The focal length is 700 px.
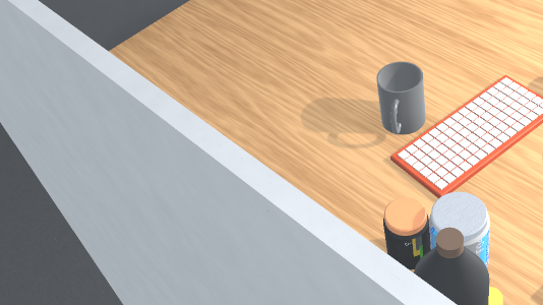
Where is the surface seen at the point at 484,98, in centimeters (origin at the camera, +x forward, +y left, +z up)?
(128.7, -40.2, 10.2)

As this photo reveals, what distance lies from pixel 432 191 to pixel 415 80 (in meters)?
0.23

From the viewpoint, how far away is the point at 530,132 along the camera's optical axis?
4.027ft

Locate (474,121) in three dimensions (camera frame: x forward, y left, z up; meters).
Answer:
(1.253, -0.371, 0.056)

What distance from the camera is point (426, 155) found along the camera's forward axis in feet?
4.03

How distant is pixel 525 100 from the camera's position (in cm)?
126.3

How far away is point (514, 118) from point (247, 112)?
520 mm

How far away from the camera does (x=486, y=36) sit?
1.43 metres

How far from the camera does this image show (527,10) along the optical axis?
1.46 meters

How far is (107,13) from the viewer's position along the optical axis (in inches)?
62.93

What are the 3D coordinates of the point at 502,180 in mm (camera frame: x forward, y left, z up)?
(1172, -396, -49)

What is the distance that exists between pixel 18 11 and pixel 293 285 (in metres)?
0.41

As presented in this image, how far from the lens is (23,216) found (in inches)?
103.27

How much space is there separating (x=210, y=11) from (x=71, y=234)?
117.5 centimetres

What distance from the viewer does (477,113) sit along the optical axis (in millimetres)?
1265

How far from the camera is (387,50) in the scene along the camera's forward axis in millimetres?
1460
